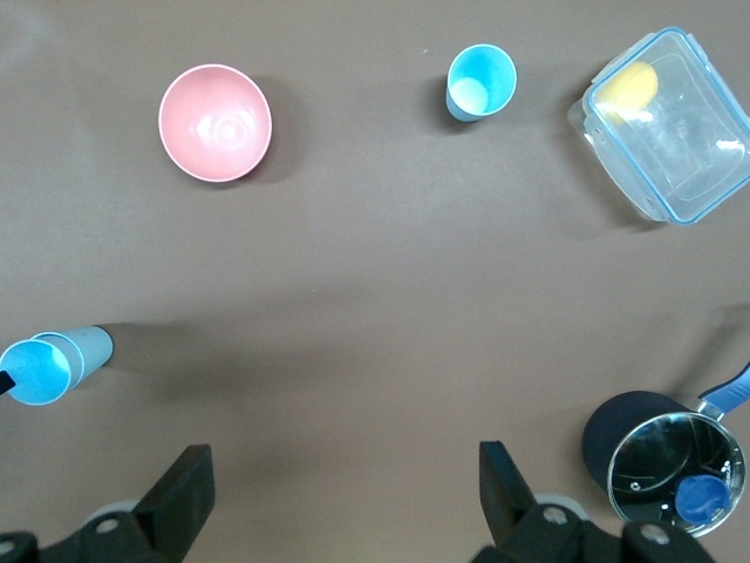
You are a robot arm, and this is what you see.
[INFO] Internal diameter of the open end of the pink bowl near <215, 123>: 123 mm
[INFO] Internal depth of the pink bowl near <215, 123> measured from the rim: 37 mm
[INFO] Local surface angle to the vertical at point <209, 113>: 67°
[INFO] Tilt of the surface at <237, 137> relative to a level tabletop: 5°
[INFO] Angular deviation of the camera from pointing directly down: 8°
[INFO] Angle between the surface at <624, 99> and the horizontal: 8°
